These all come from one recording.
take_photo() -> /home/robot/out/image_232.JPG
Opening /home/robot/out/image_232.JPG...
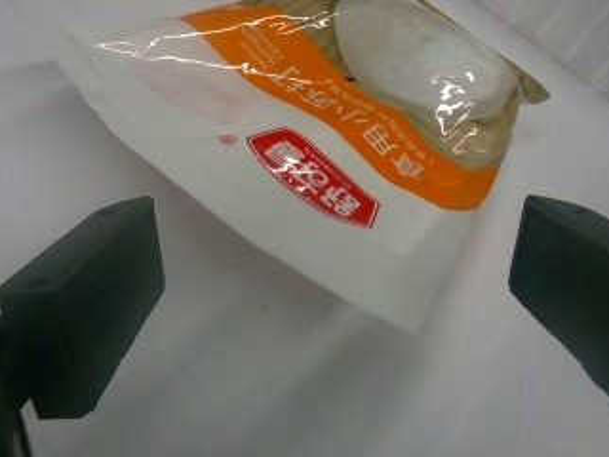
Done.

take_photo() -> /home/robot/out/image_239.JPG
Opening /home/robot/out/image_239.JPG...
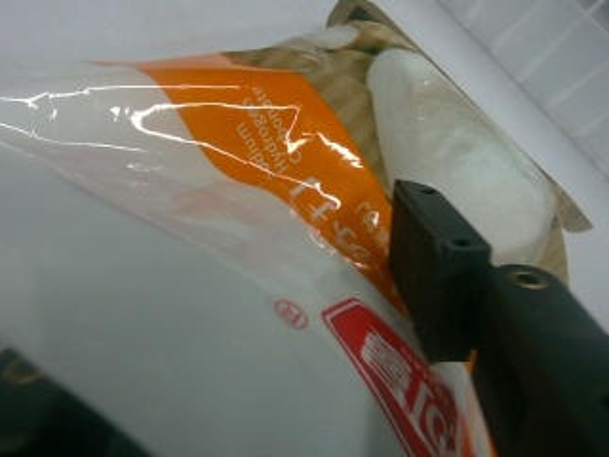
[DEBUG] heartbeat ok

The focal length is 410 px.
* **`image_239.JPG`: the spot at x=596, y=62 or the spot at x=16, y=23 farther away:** The spot at x=596, y=62
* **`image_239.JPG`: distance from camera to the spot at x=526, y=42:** 25 cm
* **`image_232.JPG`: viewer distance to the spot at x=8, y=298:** 6 cm
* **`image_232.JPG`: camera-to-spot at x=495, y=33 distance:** 29 cm
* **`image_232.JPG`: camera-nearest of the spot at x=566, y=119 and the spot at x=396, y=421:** The spot at x=396, y=421
